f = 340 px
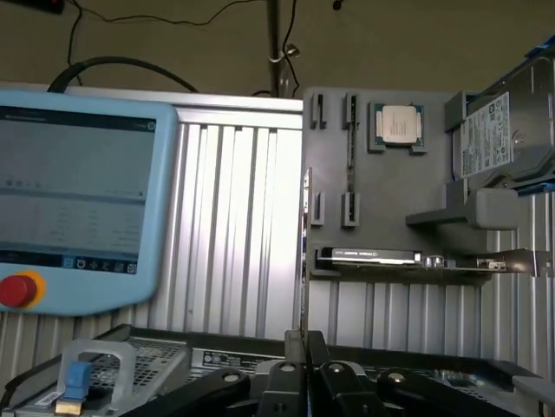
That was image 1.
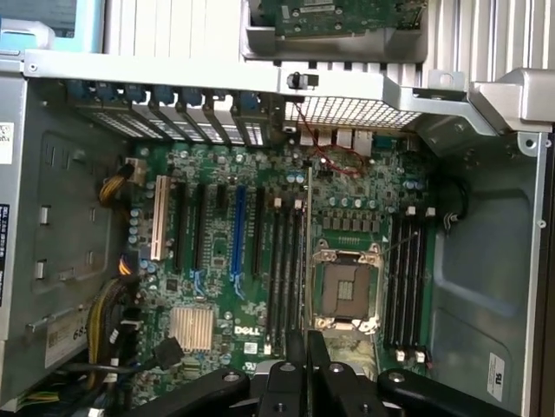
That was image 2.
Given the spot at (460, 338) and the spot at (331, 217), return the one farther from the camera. The spot at (331, 217)
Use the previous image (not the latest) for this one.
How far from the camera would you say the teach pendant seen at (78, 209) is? 351 millimetres
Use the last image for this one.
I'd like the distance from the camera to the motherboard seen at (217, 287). 360 millimetres
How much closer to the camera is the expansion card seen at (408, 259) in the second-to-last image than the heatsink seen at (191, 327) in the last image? 58 millimetres
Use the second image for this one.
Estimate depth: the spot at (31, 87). 215 millimetres
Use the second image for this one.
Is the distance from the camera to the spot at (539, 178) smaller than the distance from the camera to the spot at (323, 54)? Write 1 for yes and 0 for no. 1
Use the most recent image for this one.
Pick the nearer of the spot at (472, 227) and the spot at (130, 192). The spot at (472, 227)
